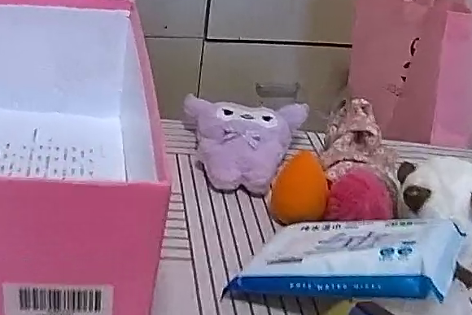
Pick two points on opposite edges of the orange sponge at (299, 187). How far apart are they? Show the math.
True size ~ 3.9 cm
Opposite edges: (271, 187), (328, 187)
Size in pixels = 328 - 271 = 57 px
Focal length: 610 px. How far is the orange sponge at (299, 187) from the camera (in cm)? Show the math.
Depth = focal length * true size / size in pixels = 610 * 3.9 / 57 = 41.7 cm
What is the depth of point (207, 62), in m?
1.24
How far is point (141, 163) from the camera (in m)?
0.35
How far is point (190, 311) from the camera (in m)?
0.34
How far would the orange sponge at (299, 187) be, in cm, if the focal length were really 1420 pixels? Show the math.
Depth = focal length * true size / size in pixels = 1420 * 3.9 / 57 = 97.2 cm
